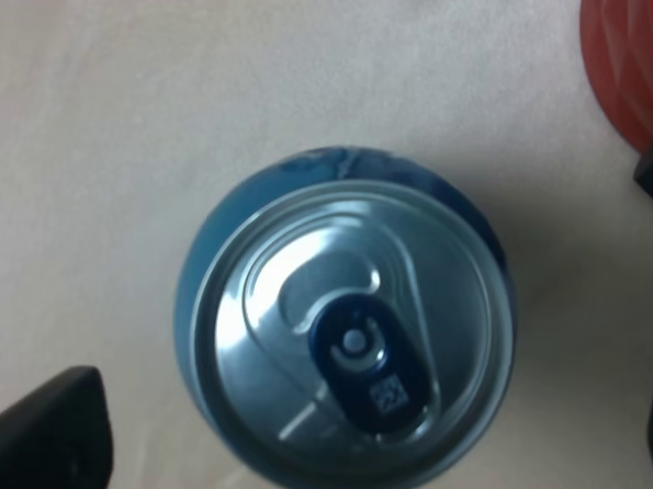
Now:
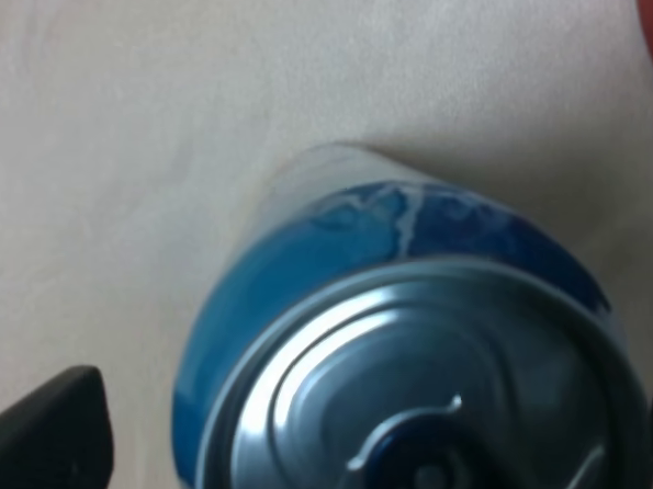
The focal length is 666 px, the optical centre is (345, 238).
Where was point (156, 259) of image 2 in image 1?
[162, 259]
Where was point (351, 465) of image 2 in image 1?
[300, 329]
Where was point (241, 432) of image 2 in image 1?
[219, 303]
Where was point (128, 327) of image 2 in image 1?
[135, 319]
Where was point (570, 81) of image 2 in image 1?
[524, 115]
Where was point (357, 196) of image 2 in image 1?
[311, 151]
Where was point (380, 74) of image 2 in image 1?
[361, 105]
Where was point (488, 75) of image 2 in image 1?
[454, 108]
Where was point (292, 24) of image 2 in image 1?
[287, 62]
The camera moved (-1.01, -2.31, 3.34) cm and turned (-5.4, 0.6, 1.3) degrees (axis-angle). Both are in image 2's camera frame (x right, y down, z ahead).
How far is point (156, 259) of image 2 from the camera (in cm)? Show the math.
In image 1: (162, 259)
Lens distortion: small
Corrected for the turn = (162, 259) rotated by (5.4, -0.6, -1.3) degrees = (154, 200)
Parallax in y = 200 - 259 = -59 px
Pixels from centre = 200 - 238 = -38 px
Depth = (focal length · move down - pixels from centre · move ahead) / parallax = (666 · (-2.31) - (-38) · 3.34) / (-59) = (-1538.46 - (-126.92)) / (-59) = -1411.54 / (-59) = 23.9 cm
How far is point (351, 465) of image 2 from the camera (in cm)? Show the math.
In image 1: (300, 329)
Lens distortion: small
Corrected for the turn = (300, 329) rotated by (5.4, -0.6, -1.3) degrees = (295, 267)
Parallax in y = 267 - 465 = -198 px
Pixels from centre = 267 - 238 = 29 px
Depth = (focal length · move down - pixels from centre · move ahead) / parallax = (666 · (-2.31) - 29 · 3.34) / (-198) = (-1538.46 - 96.86) / (-198) = -1635.32 / (-198) = 8.3 cm
